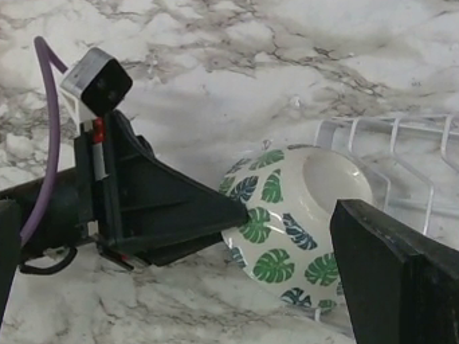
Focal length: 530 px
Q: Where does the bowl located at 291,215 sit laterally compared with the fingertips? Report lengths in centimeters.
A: right: 6.3
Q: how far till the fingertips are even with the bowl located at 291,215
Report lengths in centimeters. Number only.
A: 8.7
